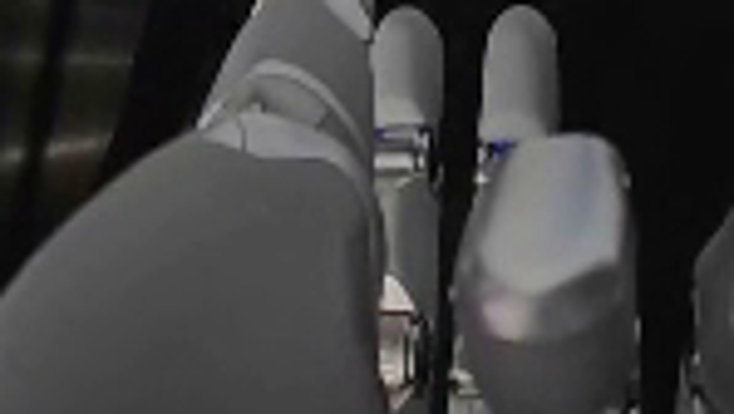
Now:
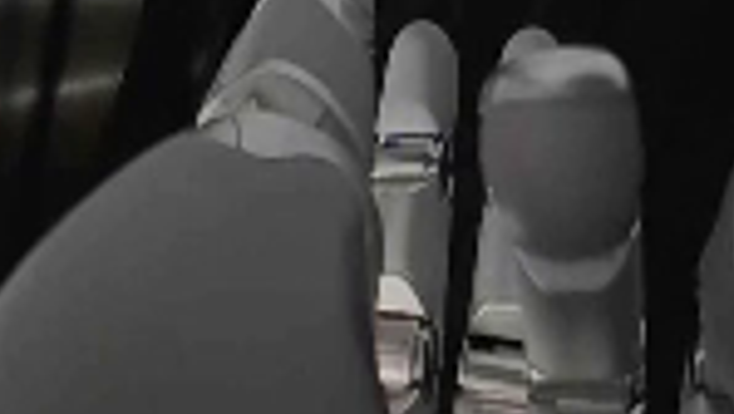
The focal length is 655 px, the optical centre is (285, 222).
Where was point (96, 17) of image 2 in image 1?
[85, 78]
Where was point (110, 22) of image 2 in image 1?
[99, 83]
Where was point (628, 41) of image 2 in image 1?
[602, 119]
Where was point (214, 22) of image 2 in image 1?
[199, 90]
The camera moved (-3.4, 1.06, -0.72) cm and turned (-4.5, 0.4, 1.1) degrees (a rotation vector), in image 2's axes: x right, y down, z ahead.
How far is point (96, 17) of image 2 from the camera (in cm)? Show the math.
Match in image 1: (85, 78)
Lens distortion: too large to triangulate
Depth ≈ 96.2 cm
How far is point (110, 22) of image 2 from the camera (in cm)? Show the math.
Match in image 1: (99, 83)
Lens distortion: too large to triangulate
Depth ≈ 97.3 cm
